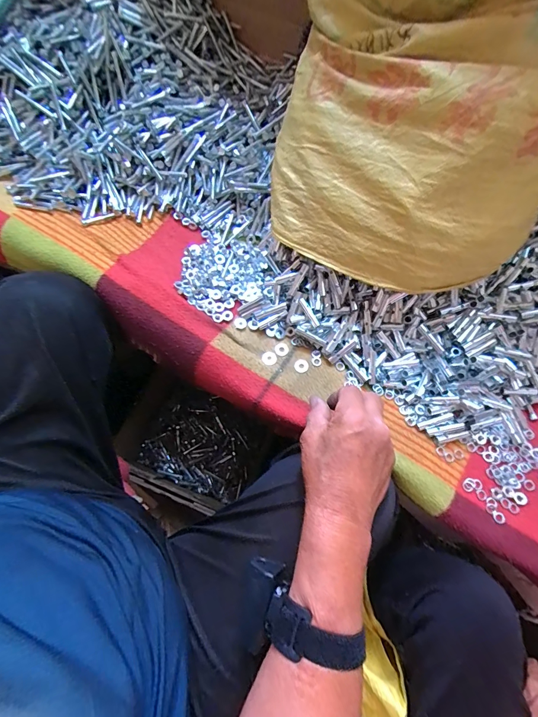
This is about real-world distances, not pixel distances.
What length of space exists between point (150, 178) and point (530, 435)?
63.0 cm

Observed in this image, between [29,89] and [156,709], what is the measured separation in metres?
0.753

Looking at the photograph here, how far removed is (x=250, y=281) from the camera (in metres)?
0.484

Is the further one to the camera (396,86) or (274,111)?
(274,111)

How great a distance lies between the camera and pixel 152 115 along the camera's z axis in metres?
0.498

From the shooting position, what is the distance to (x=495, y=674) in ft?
1.057

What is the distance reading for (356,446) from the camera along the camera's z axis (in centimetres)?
31.7

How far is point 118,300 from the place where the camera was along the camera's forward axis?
0.466 m

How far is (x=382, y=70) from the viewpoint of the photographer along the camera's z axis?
1.085 feet

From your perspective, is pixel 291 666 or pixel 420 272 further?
pixel 420 272

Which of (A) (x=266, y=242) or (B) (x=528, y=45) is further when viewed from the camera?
(A) (x=266, y=242)

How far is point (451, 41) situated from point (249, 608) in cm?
55.3

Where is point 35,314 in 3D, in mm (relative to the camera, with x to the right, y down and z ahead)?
(-275, -51, 405)

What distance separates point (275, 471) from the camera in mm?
426

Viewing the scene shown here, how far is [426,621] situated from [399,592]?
3.7cm

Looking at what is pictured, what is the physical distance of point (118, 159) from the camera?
0.505 meters

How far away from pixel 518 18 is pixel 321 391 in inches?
15.50

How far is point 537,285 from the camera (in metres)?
0.442

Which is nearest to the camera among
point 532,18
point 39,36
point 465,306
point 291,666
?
point 291,666

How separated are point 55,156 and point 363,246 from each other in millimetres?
470

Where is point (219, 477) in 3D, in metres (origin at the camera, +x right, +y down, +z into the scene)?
(-0.105, 0.253, 0.733)

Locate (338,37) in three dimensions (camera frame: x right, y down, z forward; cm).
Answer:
(6.8, -31.3, 33.6)

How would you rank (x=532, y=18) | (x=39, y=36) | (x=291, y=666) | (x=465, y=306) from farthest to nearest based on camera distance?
(x=39, y=36) > (x=465, y=306) > (x=532, y=18) > (x=291, y=666)
